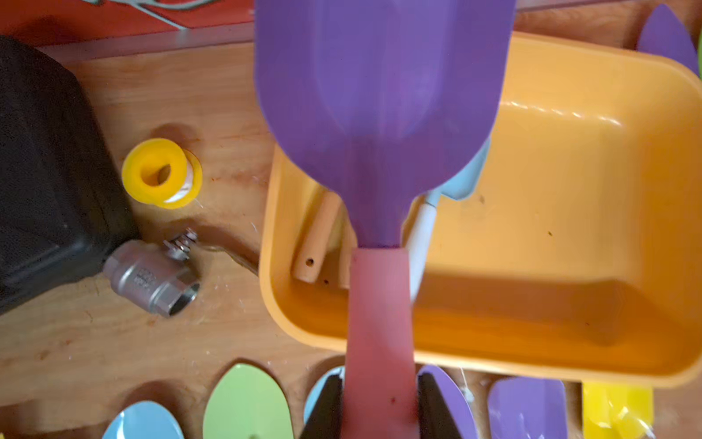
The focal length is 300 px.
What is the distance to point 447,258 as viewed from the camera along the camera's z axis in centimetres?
28.3

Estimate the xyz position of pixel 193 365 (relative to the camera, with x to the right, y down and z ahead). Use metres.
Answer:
(-0.144, 0.126, 0.289)

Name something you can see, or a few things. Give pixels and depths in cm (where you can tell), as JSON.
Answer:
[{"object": "yellow-orange storage box", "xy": [568, 240], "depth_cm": 27.9}, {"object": "purple shovel", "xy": [385, 80]}, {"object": "yellow tape roll", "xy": [162, 173], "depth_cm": 29.8}, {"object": "metal valve", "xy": [151, 276], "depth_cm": 25.6}]

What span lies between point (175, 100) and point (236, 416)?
11.52 inches

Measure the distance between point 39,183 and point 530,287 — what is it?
0.418 metres

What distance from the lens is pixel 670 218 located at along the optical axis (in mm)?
247

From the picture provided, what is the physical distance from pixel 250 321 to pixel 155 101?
0.229m

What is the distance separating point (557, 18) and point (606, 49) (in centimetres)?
12.3

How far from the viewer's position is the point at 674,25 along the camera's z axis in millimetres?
298

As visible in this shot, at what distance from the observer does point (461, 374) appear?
0.275 metres

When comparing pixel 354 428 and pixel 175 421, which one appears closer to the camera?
pixel 354 428

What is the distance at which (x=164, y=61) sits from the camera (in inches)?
12.88

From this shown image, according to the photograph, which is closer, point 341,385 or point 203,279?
point 341,385

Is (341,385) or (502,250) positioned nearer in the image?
(341,385)

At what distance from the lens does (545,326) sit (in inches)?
10.69

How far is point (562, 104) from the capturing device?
27.8cm

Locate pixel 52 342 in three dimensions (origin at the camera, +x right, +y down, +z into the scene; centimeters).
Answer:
(-27.1, 10.6, 29.8)

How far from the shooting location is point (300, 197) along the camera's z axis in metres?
0.266
